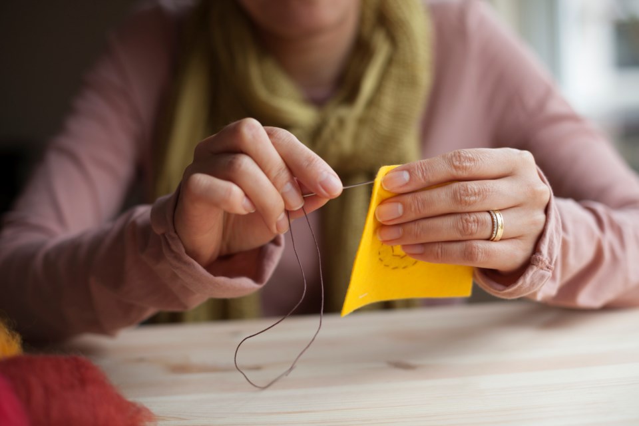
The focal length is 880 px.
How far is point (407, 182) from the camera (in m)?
0.514
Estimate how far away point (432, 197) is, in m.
0.523
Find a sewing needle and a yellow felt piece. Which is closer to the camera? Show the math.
Sewing needle: pixel (345, 187), depth ≈ 48.6 cm
Yellow felt piece: pixel (397, 267), depth ≈ 55.0 cm
Compare the depths: 48.6 < 55.0
Closer: sewing needle
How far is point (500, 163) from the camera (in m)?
0.533
